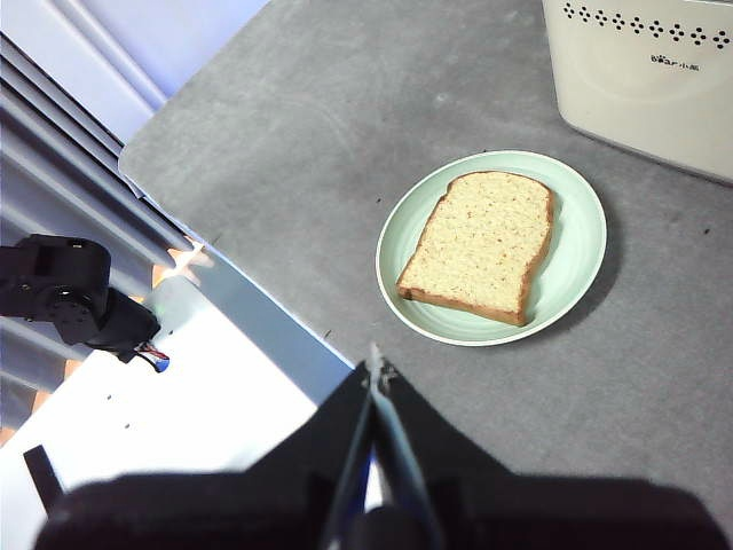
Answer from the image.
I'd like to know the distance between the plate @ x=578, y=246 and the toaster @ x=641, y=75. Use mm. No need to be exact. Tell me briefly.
Looks like 135 mm.
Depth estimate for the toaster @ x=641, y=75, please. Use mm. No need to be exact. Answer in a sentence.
The camera is 366 mm from the toaster @ x=641, y=75.
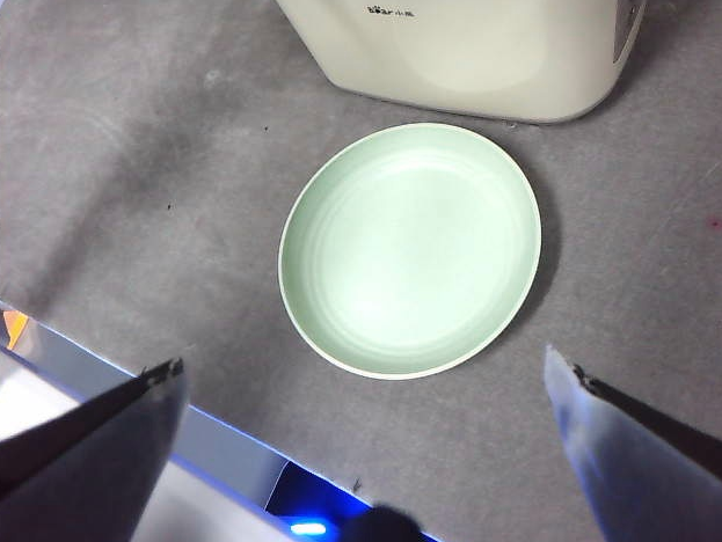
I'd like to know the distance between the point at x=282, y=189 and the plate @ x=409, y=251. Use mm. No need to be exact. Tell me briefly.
Looks like 137 mm.
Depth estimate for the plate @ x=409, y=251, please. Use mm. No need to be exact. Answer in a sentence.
The camera is 398 mm from the plate @ x=409, y=251.
